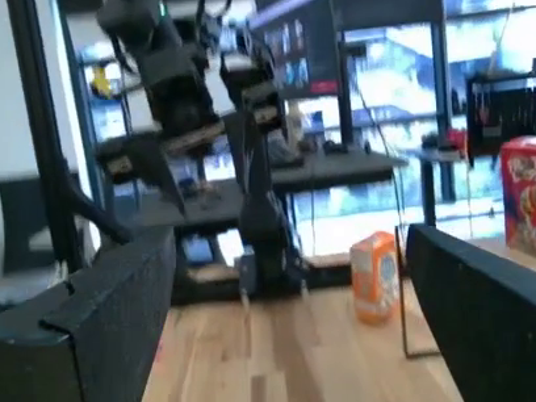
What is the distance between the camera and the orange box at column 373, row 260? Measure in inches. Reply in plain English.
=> The estimated depth of the orange box at column 373, row 260 from the camera is 24.5 inches.
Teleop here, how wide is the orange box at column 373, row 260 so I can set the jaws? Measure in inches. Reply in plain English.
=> The orange box at column 373, row 260 measures 2.8 inches across.
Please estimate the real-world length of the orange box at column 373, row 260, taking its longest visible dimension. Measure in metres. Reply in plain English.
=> In real life, the orange box at column 373, row 260 is about 0.129 metres long.
